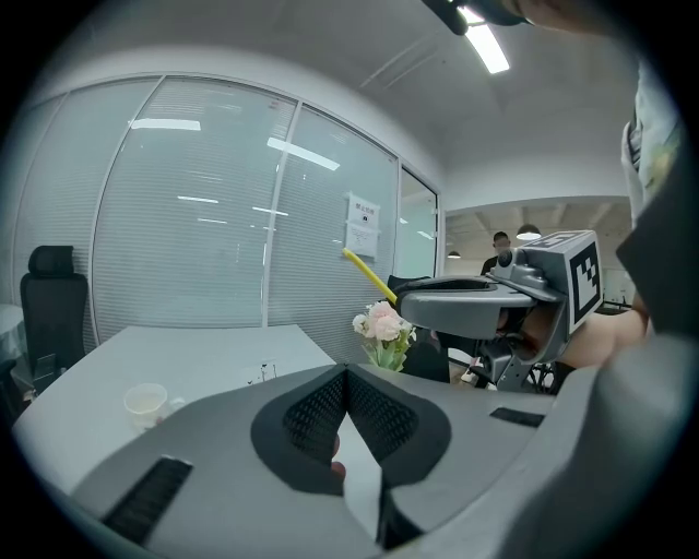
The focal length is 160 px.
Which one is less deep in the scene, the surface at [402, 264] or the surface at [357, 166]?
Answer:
The surface at [357, 166].
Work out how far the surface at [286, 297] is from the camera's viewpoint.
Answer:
About 0.99 m.
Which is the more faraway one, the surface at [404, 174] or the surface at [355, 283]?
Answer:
The surface at [404, 174].
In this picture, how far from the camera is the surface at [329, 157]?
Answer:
About 1.07 m.
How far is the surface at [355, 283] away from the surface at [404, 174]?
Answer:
About 1.38 m.
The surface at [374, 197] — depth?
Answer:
About 1.34 m.
